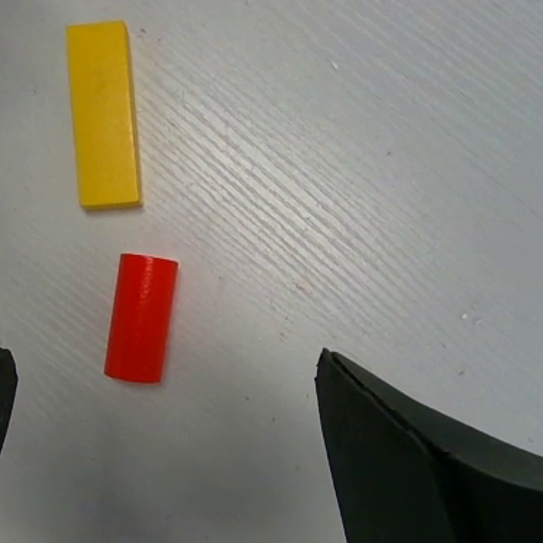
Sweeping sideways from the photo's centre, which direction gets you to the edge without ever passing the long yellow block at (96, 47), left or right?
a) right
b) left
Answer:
a) right
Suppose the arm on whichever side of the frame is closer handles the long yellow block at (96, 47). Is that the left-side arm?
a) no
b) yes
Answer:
b) yes
